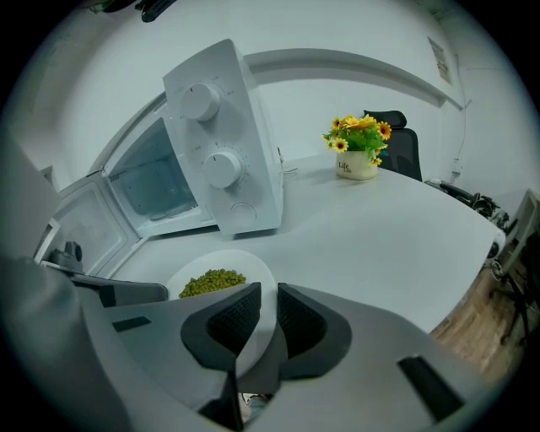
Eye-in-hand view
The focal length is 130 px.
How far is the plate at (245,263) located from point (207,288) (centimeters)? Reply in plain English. I'd say 5.7 centimeters.
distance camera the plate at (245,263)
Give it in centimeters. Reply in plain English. Approximately 13.9 centimeters.
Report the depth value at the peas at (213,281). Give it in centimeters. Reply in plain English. The peas at (213,281) sits about 13.4 centimeters away.
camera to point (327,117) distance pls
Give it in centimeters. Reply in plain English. 76.1 centimeters.
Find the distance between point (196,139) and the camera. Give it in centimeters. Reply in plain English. I'd say 12.0 centimeters.
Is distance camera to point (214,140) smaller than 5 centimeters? Nope
